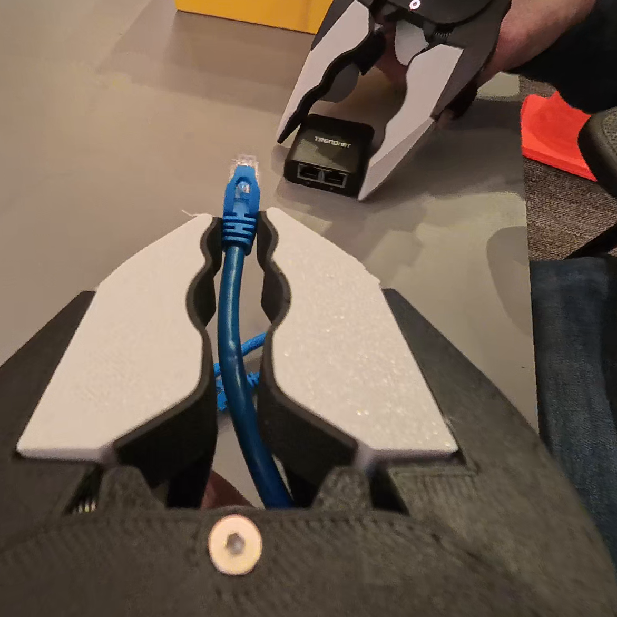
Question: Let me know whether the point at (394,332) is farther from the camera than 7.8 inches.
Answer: No.

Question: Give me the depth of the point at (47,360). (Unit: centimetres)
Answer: Around 7.2 centimetres.

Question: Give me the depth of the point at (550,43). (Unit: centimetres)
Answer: Around 29.1 centimetres.

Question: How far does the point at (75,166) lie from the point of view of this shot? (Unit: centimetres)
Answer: Around 26.9 centimetres.

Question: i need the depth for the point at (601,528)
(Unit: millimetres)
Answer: Around 244 millimetres.

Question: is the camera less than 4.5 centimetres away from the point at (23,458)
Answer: No.

